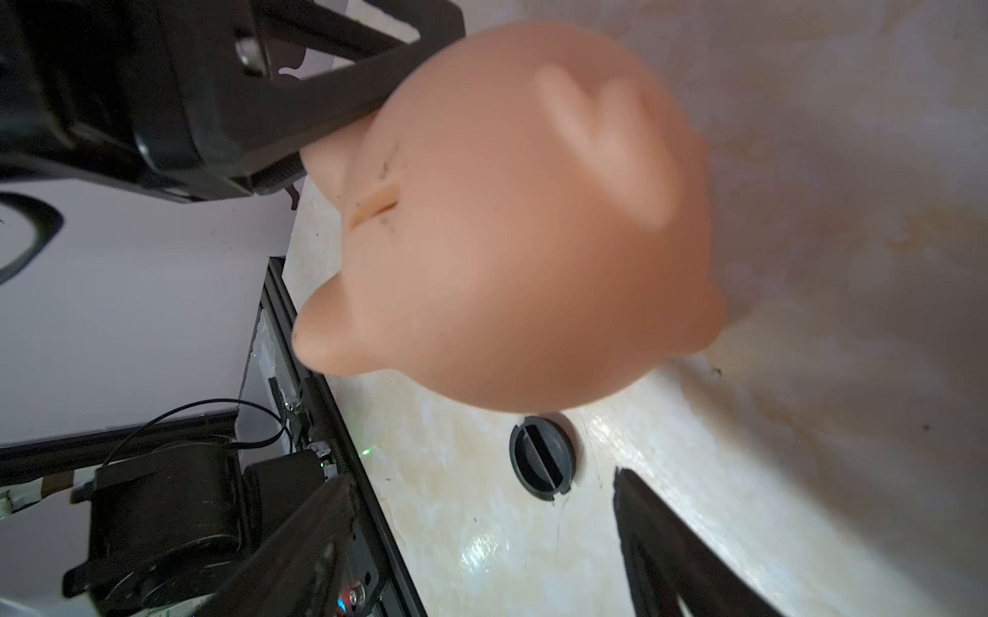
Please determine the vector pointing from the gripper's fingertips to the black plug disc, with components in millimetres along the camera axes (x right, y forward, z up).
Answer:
[29, 68, -21]
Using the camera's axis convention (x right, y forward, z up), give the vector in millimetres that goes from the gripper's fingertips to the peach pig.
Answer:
[4, -33, 65]
